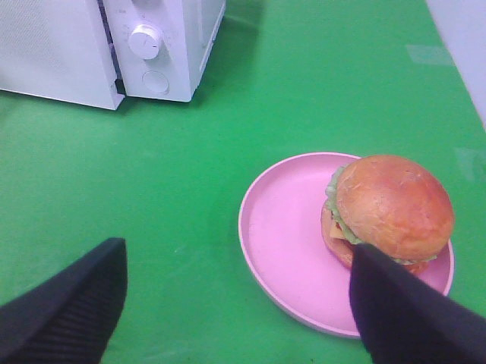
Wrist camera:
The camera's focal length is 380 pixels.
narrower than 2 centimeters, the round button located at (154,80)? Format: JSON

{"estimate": false}

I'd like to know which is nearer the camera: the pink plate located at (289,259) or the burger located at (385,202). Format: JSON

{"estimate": "burger"}

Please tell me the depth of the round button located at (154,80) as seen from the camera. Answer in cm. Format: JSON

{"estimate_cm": 49.5}

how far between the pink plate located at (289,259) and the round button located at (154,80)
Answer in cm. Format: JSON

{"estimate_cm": 28.7}

